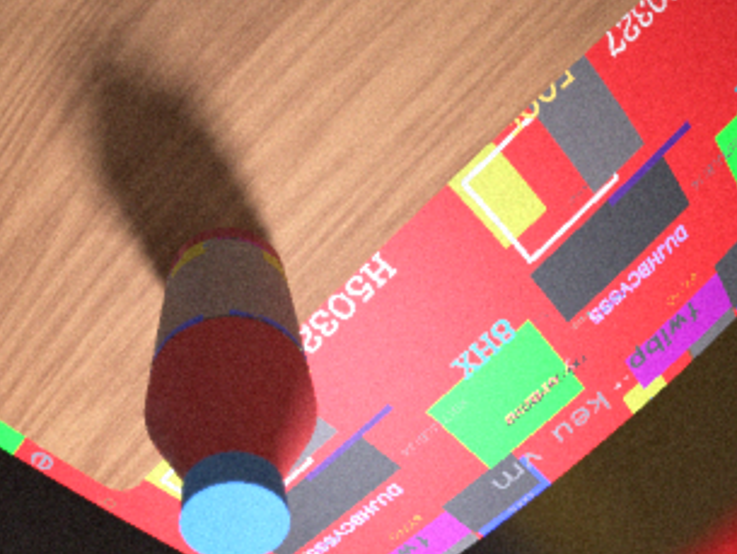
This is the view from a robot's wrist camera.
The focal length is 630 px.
The distance between the lens and the bottle at (230, 393) is 17.6 centimeters.
Looking at the surface at (158, 71) and the surface at (540, 192), what sits nearer the lens is the surface at (158, 71).
Looking through the camera, the surface at (692, 511) is about 44.2 centimeters away.
The distance between the lens and the surface at (503, 388) is 36.5 centimeters.
Looking through the camera, the surface at (728, 286) is about 37.2 centimeters away.
The surface at (196, 22) sits 25.5 centimeters from the camera.
